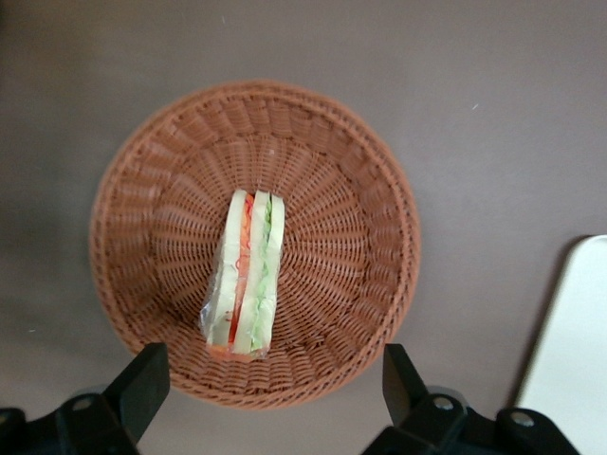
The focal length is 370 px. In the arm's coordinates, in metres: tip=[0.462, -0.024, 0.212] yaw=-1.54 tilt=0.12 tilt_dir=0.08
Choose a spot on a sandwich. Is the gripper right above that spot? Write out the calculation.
Sandwich: pixel (248, 275)
Spot straight below the gripper: (294, 275)
Gap right in the image ≈ -0.033 m
Gap up in the image ≈ 0.013 m
Image right, in the arm's axes = (cos(yaw), sin(yaw)) = (cos(-1.54), sin(-1.54)) = (0.031, -1.000)
Image up, in the arm's axes = (-sin(yaw), cos(yaw)) = (1.000, 0.031)
Move = gap right · image right + gap up · image up = -0.033 · (0.031, -1.000) + 0.013 · (1.000, 0.031) = (0.012, 0.033) m
Goal = tip + move = (0.462, -0.024) + (0.012, 0.033) = (0.474, 0.009) m
Length of the move = √(0.012² + 0.033²) = 0.035 m
Lined up (within 0.02 m)? 0.035 ≥ 0.02, so no
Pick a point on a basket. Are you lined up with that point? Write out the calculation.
Basket: pixel (351, 237)
Spot straight below the gripper: (294, 275)
Gap right in the image ≈ 0.057 m
Gap up in the image ≈ 0.037 m
Image right, in the arm's axes = (cos(yaw), sin(yaw)) = (cos(-1.54), sin(-1.54)) = (0.031, -1.000)
Image up, in the arm's axes = (-sin(yaw), cos(yaw)) = (1.000, 0.031)
Move = gap right · image right + gap up · image up = 0.057 · (0.031, -1.000) + 0.037 · (1.000, 0.031) = (0.039, -0.056) m
Goal = tip + move = (0.462, -0.024) + (0.039, -0.056) = (0.501, -0.080) m
Length of the move = √(0.039² + (-0.056)²) = 0.068 m
Lined up (within 0.02 m)? 0.068 ≥ 0.02, so no
